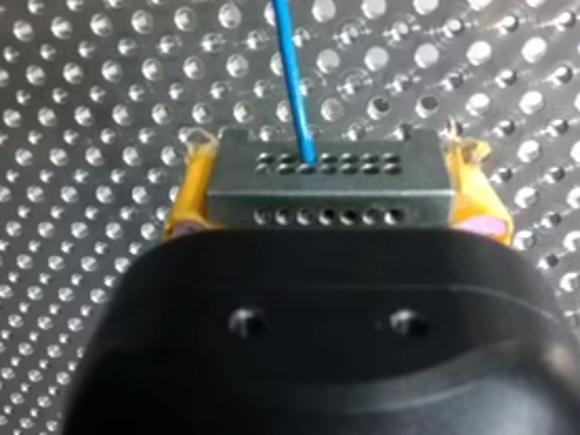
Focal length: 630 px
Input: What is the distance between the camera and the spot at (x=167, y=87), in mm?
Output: The spot at (x=167, y=87) sits about 284mm away.
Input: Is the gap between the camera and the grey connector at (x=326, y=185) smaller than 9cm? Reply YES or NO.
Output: NO
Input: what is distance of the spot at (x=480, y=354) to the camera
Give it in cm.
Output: About 7.3cm from the camera.
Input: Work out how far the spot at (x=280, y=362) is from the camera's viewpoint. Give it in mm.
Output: Maybe 72mm.
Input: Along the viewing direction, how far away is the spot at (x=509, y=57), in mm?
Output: 242mm from the camera.
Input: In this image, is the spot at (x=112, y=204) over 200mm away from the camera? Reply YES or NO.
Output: YES
